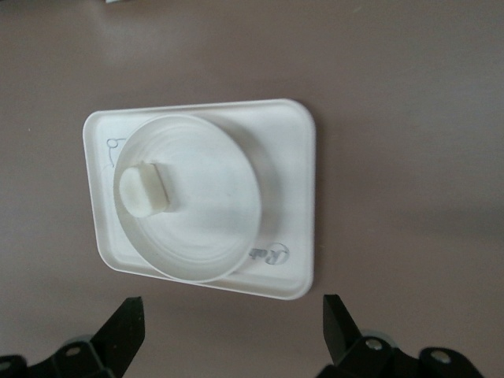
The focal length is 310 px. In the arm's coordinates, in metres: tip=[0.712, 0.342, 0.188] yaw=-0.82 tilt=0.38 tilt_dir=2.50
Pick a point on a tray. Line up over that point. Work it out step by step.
Tray: at (295, 197)
Going straight down, the gripper lands at: (303, 216)
Gap right in the image ≈ -0.009 m
Gap up in the image ≈ 0.022 m
Image right, in the arm's axes = (cos(yaw), sin(yaw)) = (cos(-0.82), sin(-0.82)) = (0.682, -0.731)
Image up, in the arm's axes = (-sin(yaw), cos(yaw)) = (0.731, 0.682)
Move = gap right × image right + gap up × image up = -0.009 × (0.682, -0.731) + 0.022 × (0.731, 0.682) = (0.010, 0.022) m
Target = tip + move = (0.712, 0.342) + (0.010, 0.022) = (0.722, 0.364) m
Length of the move = √(0.010² + 0.022²) = 0.024 m
Lined up before the move (within 0.02 m)? 0.024 ≥ 0.02, so no
